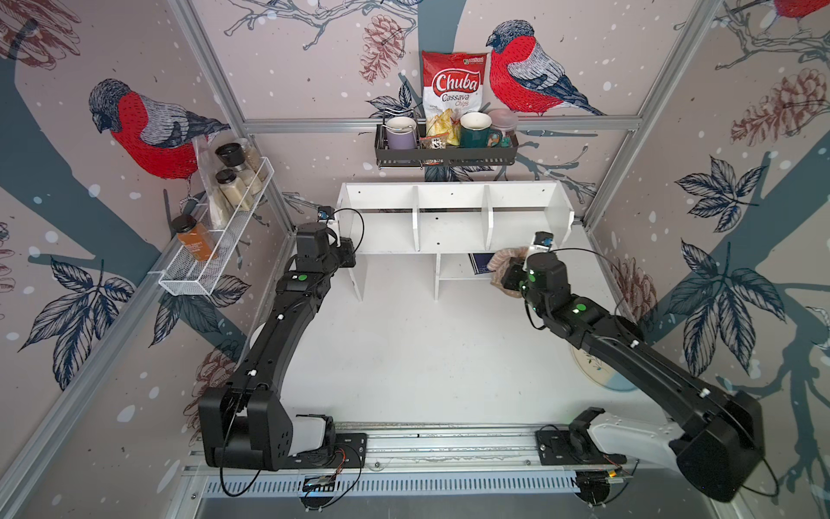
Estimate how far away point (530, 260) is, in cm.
60.1
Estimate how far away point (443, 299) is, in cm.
101.7
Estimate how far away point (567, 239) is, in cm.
80.0
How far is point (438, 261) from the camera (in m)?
0.861
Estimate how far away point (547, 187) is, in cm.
84.1
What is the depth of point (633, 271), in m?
1.023
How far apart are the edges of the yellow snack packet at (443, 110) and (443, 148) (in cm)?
9.5
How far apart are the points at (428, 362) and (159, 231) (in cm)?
72.0
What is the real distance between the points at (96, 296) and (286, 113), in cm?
64.3
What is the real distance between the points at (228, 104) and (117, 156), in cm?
37.0
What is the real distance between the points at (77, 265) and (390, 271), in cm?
72.8
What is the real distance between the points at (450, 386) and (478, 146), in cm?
65.7
